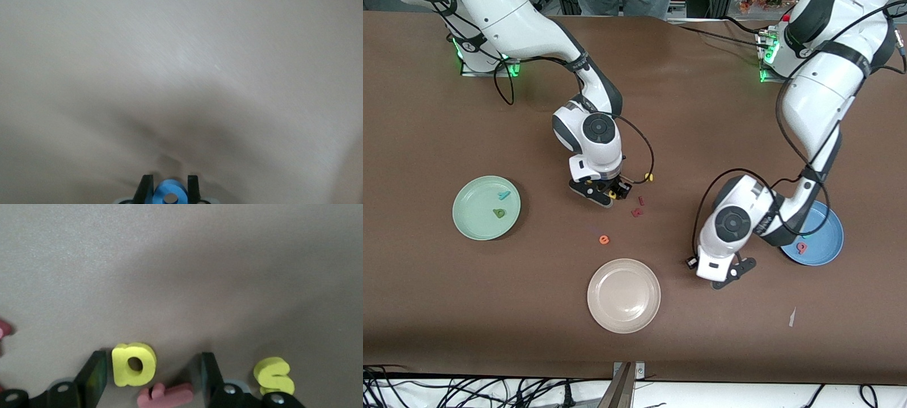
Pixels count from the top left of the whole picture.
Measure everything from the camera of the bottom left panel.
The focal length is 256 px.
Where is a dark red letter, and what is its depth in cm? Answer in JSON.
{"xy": [165, 397], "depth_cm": 14.9}
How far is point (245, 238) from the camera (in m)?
0.15
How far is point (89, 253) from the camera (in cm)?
15.2
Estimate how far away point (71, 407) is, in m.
0.10
